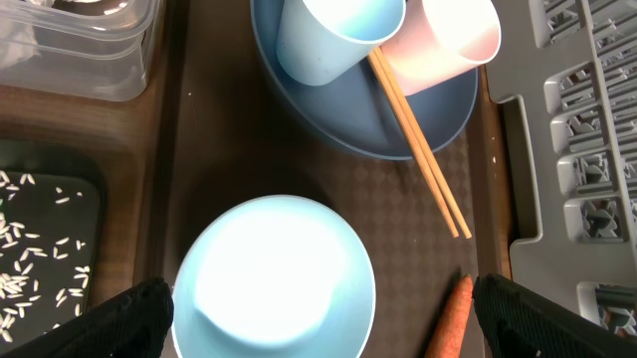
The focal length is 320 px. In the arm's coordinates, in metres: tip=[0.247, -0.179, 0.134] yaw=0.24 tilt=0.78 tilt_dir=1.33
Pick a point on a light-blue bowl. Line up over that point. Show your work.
Light-blue bowl: pixel (275, 292)
Where the gripper would land: (234, 269)
Gap right in the image ≈ 0.028 m
Gap up in the image ≈ -0.016 m
Image right, in the arm's axes = (cos(yaw), sin(yaw)) = (cos(0.24), sin(0.24)) = (0.971, 0.238)
Image up, in the arm's axes = (-sin(yaw), cos(yaw)) = (-0.238, 0.971)
Move = gap right * image right + gap up * image up = 0.028 * (0.971, 0.238) + (-0.016) * (-0.238, 0.971) = (0.031, -0.009) m
Goal = tip + move = (0.247, -0.179) + (0.031, -0.009) = (0.278, -0.188) m
Length of the move = sqrt(0.031^2 + (-0.009)^2) = 0.032 m
Lined up to begin with (within 0.02 m)? 0.032 >= 0.02, so no
